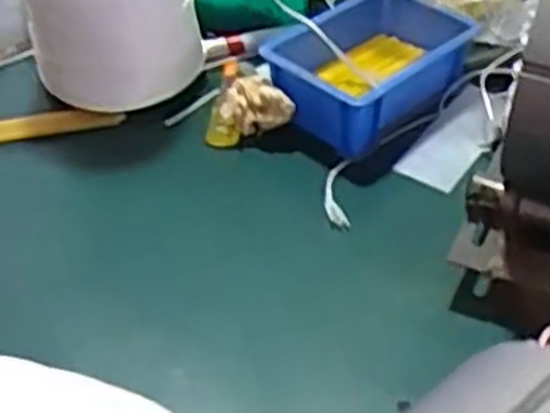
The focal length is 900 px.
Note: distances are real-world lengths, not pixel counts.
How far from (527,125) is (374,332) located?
17.3cm

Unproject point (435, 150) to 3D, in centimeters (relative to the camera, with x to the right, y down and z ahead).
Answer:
(11.6, -4.1, 64.1)

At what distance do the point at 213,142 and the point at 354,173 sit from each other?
0.103 metres

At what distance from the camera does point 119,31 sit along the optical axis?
2.045ft

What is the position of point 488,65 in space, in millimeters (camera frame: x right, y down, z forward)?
(168, -111, 688)

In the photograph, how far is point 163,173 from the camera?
2.121ft

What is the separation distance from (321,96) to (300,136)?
0.039 meters

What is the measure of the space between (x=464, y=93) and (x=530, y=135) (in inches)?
8.41

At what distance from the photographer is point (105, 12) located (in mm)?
611

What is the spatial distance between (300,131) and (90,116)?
149mm

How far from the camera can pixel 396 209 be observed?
0.609m

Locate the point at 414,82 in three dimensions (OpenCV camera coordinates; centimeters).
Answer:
(9.9, -8.8, 62.7)

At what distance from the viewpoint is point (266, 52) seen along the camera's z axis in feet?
2.061

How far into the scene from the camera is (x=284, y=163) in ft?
2.088

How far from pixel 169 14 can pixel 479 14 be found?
0.853ft

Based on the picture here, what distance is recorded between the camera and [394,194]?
61.6 cm

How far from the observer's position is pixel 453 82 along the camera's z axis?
682 mm

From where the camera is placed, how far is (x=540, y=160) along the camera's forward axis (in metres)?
0.490
